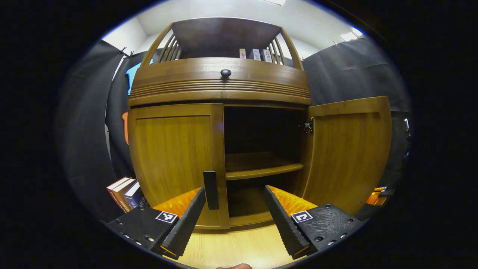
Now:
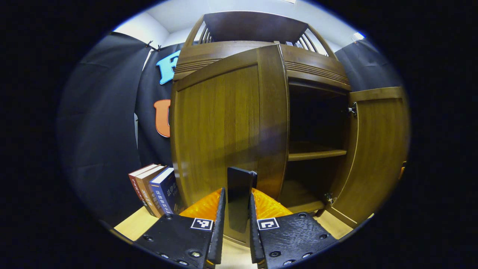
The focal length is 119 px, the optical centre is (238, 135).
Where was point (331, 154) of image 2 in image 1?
[283, 170]
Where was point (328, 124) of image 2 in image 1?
[286, 137]
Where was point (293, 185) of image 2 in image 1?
[256, 192]
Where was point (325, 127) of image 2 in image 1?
[282, 140]
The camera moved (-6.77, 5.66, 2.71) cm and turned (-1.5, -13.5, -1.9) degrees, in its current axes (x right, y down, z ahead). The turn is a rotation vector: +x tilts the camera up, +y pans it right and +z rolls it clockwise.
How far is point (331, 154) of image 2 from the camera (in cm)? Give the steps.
Match in image 1: (283, 170)
Lens distortion: too large to triangulate
Estimated depth: about 27.9 cm
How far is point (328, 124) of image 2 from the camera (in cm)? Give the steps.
Match in image 1: (286, 137)
Lens distortion: too large to triangulate
Estimated depth: about 39.2 cm
